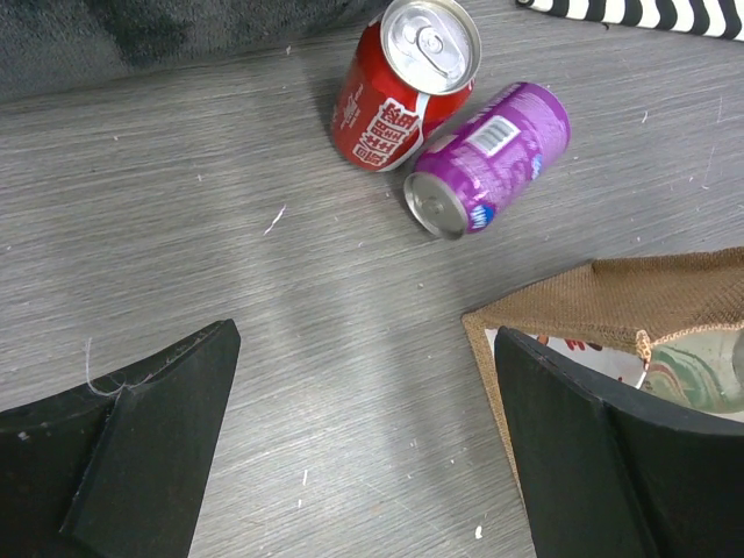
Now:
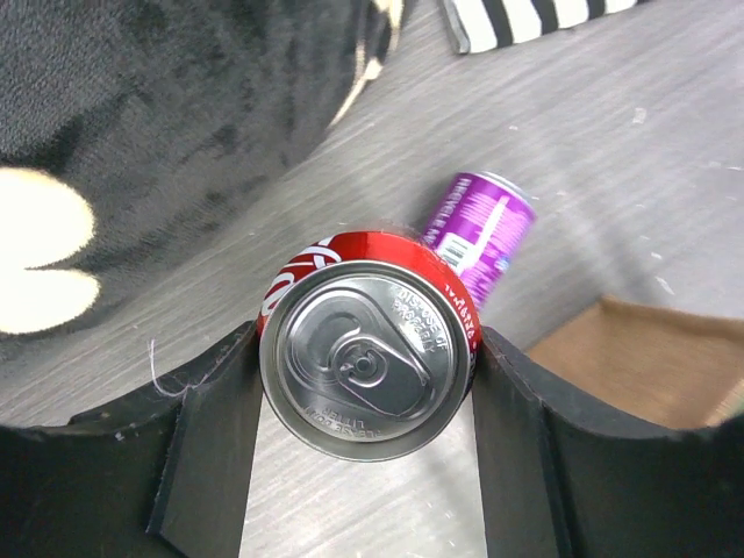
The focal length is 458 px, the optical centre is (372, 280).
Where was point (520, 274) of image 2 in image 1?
[527, 218]
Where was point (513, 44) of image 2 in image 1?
[564, 17]
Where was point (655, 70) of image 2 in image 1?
[661, 86]
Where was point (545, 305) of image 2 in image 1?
[545, 253]
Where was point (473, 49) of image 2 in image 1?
[533, 5]
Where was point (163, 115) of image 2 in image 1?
out of view
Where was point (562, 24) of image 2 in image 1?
[604, 18]
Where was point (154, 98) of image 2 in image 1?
out of view
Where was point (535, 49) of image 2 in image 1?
[577, 29]
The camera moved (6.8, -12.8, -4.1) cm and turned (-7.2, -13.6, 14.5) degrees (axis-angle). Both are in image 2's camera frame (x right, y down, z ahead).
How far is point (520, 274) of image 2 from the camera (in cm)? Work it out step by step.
Same point in image 1: (527, 218)
Lens distortion: small
With the camera's turn undone = (527, 218) rotated by (7.2, 13.6, -14.5) degrees = (635, 89)
Parallax in y = 89 - 274 = -185 px
Pixels from centre = 89 - 280 = -191 px
Depth = (focal length * move down - pixels from centre * move ahead) / parallax = (458 * (-12.8) - (-191) * (-4.1)) / (-185) = (-5862.4 - 783.1) / (-185) = -6645.5 / (-185) = 35.9 cm
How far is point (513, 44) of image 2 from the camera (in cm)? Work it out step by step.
Same point in image 1: (564, 17)
Lens distortion: small
With the camera's turn undone = (564, 17) rotated by (7.2, 13.6, -14.5) degrees = (633, -175)
Parallax in y = -175 - 44 = -219 px
Pixels from centre = -175 - 280 = -455 px
Depth = (focal length * move down - pixels from centre * move ahead) / parallax = (458 * (-12.8) - (-455) * (-4.1)) / (-219) = (-5862.4 - 1865.5) / (-219) = -7727.9 / (-219) = 35.3 cm
